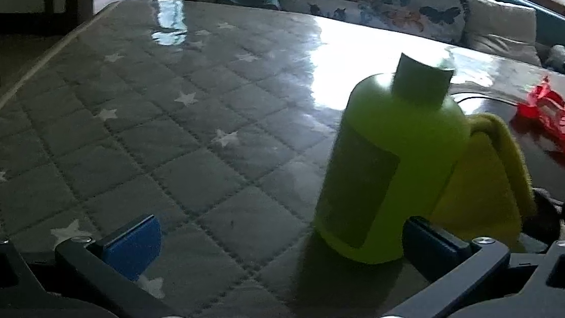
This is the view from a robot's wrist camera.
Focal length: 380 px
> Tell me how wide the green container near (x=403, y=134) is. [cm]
The width of the green container near (x=403, y=134) is 5.8 centimeters.
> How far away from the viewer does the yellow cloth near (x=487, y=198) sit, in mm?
In camera coordinates, the yellow cloth near (x=487, y=198) has a depth of 203 millimeters.
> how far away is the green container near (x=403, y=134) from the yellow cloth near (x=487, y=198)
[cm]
The distance separating the yellow cloth near (x=487, y=198) and the green container near (x=403, y=134) is roughly 9.7 centimeters.
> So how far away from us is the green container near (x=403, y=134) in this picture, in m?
Relative to the camera, the green container near (x=403, y=134) sits at a depth of 0.155 meters.
